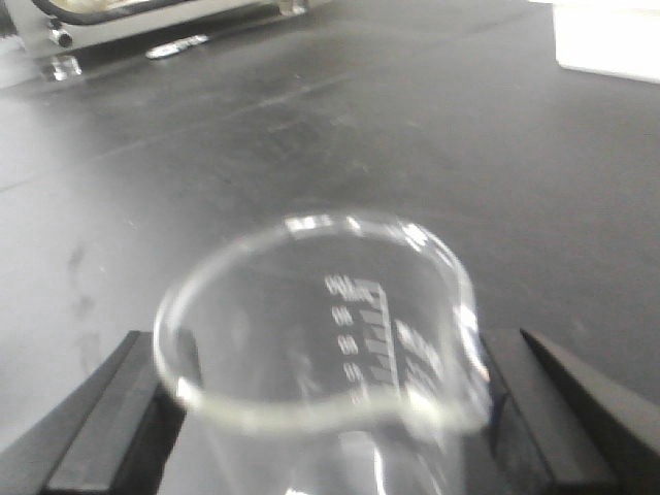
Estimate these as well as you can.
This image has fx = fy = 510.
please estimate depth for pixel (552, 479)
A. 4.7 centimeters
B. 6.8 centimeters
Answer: B.
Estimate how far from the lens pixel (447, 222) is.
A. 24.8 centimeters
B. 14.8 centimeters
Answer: A.
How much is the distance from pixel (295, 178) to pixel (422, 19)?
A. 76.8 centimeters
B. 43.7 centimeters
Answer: B.
